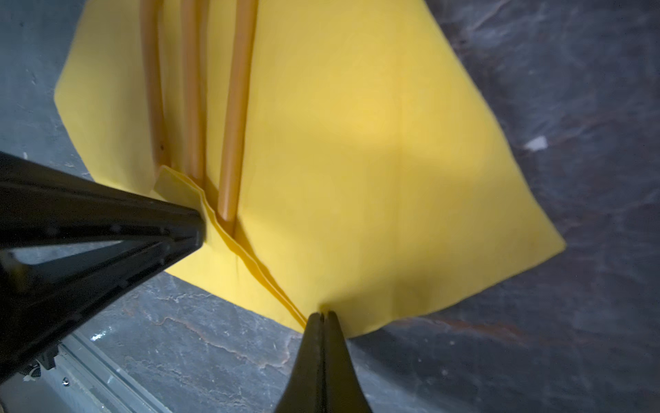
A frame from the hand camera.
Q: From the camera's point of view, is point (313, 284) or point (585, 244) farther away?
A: Point (313, 284).
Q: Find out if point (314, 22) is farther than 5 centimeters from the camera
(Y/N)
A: Y.
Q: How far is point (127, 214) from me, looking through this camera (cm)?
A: Approx. 8.3 centimeters.
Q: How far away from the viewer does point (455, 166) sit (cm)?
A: Approx. 6.9 centimeters.
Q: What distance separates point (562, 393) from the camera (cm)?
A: Approx. 7.2 centimeters.
